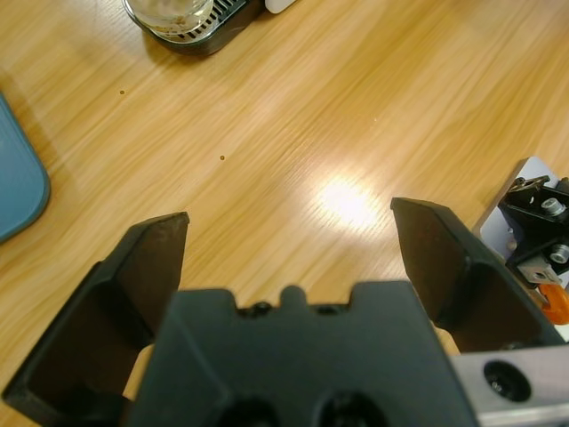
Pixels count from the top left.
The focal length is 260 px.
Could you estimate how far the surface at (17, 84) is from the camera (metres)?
0.208 m
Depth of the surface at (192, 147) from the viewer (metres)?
0.225 m
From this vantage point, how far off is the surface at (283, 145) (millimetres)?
236 mm
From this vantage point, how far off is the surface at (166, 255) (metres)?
0.099 m
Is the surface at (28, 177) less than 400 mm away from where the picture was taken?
yes
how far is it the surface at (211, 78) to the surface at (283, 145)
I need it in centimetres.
8.5 cm
